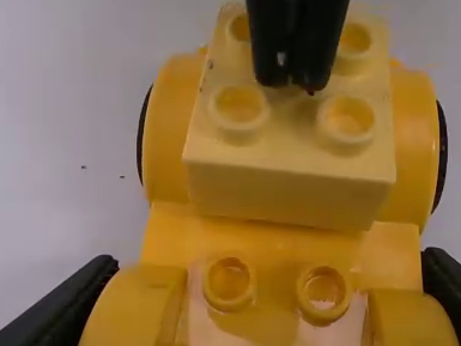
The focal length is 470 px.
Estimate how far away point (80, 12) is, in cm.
14.9
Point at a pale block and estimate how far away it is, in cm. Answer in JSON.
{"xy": [289, 188], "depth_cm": 7.3}
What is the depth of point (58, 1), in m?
0.152
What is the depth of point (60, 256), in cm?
10.9
